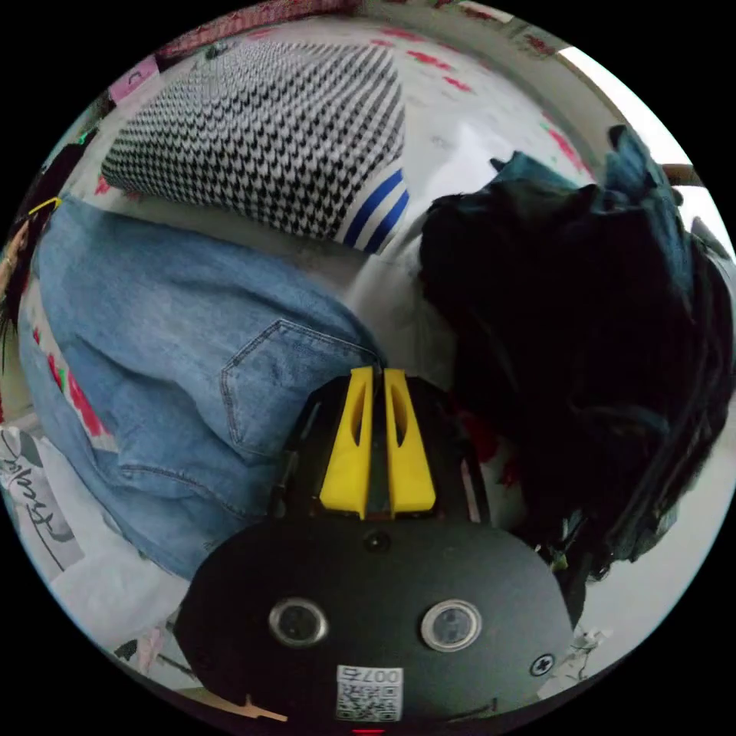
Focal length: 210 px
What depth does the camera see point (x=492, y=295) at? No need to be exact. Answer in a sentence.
Point (x=492, y=295) sits 15 centimeters from the camera.
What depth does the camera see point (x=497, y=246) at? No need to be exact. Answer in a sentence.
Point (x=497, y=246) sits 12 centimeters from the camera.
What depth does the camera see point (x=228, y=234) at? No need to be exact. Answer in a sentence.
Point (x=228, y=234) sits 18 centimeters from the camera.
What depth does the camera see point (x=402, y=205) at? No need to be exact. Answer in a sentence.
Point (x=402, y=205) sits 15 centimeters from the camera.
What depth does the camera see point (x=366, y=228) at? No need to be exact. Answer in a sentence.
Point (x=366, y=228) sits 16 centimeters from the camera.
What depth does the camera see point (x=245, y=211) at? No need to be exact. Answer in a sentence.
Point (x=245, y=211) sits 15 centimeters from the camera.
